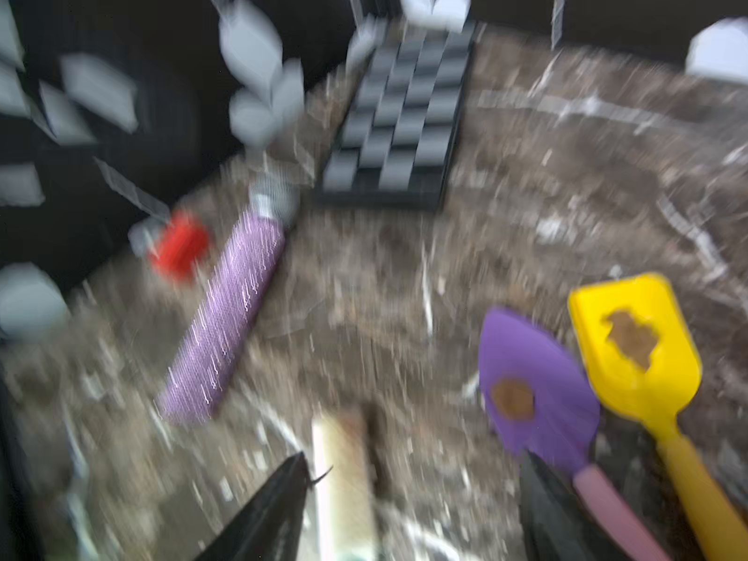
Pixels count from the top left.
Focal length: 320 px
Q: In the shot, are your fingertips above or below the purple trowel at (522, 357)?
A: below
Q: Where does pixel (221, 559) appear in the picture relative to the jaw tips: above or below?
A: below
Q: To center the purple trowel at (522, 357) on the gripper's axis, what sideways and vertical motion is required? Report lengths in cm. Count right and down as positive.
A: [8, 6]
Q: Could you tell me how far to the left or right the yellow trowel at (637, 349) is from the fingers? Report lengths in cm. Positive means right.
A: 15
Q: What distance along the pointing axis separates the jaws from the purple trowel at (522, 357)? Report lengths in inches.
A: 5
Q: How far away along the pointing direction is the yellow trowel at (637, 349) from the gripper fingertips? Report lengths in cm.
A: 11
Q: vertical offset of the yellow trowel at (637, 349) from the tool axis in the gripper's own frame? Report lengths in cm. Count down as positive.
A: 4
